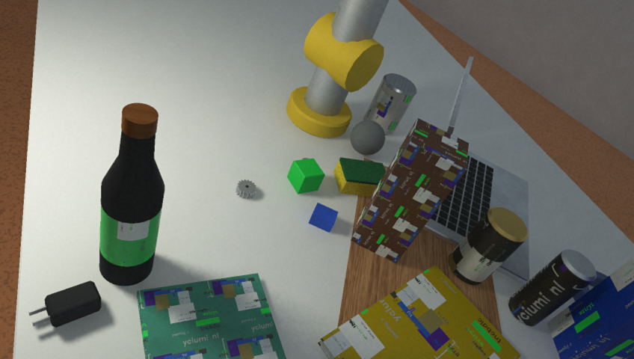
[INFO] the plug located at x=69, y=304 → the sponge located at x=358, y=176 length: 46 cm.
[INFO] range the can located at x=487, y=245 to the ball located at x=367, y=137: 29 cm.
[INFO] depth reading for the plug located at x=69, y=304: 46 cm.
[INFO] estimated depth of the ball located at x=367, y=137: 82 cm.
[INFO] lens-to-spot at pixel x=208, y=303 distance: 53 cm.
[INFO] depth reading for the spot at pixel x=142, y=222: 45 cm.
[INFO] viewer distance to the sponge located at x=358, y=176: 75 cm.
[INFO] the spot at pixel x=323, y=122 to the spot at pixel x=142, y=222 straight line: 46 cm.
